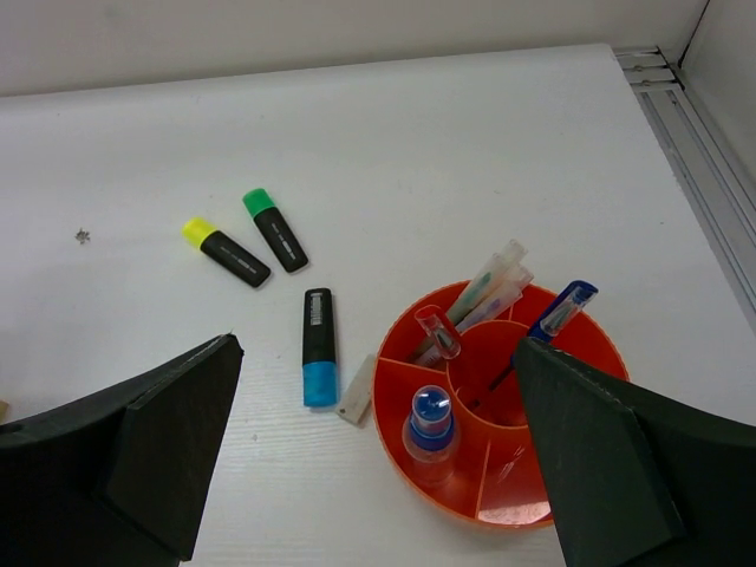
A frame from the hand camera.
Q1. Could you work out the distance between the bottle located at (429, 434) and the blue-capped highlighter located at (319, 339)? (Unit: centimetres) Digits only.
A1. 16.9

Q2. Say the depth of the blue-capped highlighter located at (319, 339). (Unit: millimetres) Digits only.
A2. 382

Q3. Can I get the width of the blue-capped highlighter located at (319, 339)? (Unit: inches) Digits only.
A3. 1.0

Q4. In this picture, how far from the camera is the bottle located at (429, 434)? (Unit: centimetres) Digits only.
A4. 23.1

